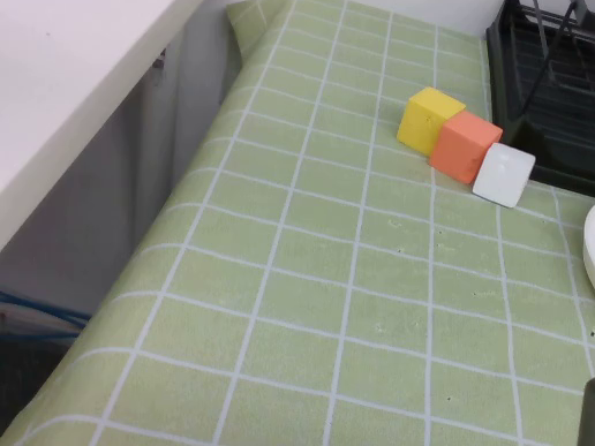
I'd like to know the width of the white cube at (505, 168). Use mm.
33 mm

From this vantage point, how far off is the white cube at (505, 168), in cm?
49.1 cm

